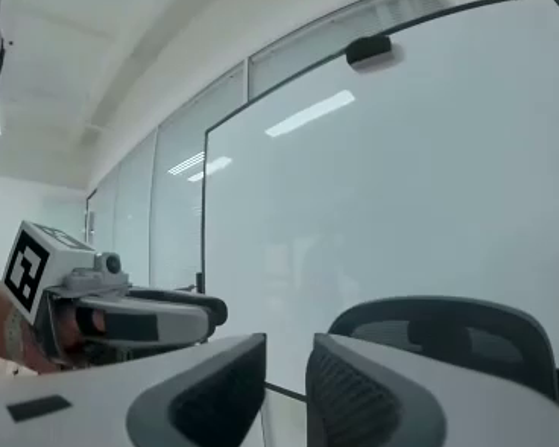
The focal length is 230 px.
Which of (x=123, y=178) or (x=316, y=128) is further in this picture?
(x=123, y=178)

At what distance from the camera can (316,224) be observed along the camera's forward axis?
543mm

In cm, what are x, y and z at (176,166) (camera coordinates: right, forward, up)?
(-78.5, 165.1, 43.4)

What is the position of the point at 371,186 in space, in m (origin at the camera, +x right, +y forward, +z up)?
(0.195, 0.463, 0.079)

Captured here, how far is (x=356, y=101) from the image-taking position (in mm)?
494

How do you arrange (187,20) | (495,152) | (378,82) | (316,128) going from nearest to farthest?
(495,152) < (378,82) < (316,128) < (187,20)

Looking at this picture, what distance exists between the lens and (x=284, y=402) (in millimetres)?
952

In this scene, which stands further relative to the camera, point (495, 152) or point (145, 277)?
point (145, 277)

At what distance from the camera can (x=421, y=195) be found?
0.396 metres

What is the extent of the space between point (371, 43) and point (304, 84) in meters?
0.217

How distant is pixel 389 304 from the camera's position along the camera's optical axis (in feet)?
1.038

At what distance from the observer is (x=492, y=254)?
12.07 inches

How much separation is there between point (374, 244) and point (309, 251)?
0.530 feet

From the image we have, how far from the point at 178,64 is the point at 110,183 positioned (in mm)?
1858

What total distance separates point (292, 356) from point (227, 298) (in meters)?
0.295

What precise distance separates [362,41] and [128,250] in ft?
8.372

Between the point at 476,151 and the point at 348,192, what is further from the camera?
the point at 348,192

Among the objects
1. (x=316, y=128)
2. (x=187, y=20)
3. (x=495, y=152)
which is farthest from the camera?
(x=187, y=20)

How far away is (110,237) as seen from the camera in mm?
2545

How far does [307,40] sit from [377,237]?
1.165 m

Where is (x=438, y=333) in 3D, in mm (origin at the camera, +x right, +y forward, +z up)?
(214, 255, -150)

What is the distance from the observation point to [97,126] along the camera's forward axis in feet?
9.783

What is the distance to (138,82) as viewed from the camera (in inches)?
92.68
